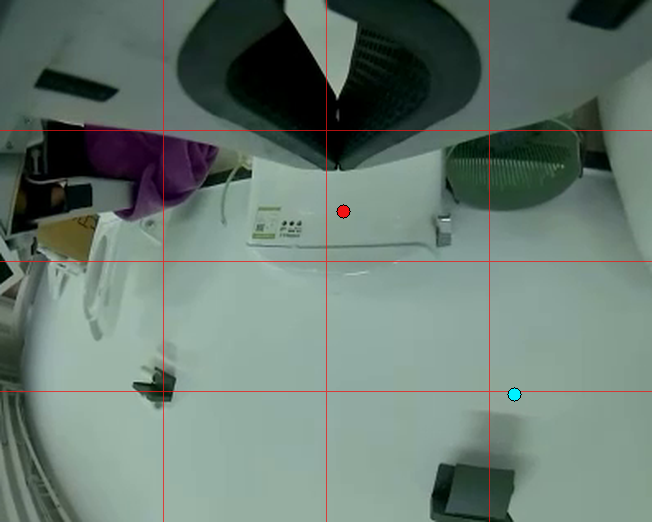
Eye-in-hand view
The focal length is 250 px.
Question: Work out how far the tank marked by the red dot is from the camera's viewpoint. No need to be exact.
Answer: approx. 45 centimeters

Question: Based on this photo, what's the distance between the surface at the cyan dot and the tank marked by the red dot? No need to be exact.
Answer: approx. 59 centimeters

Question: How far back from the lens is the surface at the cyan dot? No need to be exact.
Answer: approx. 46 centimeters

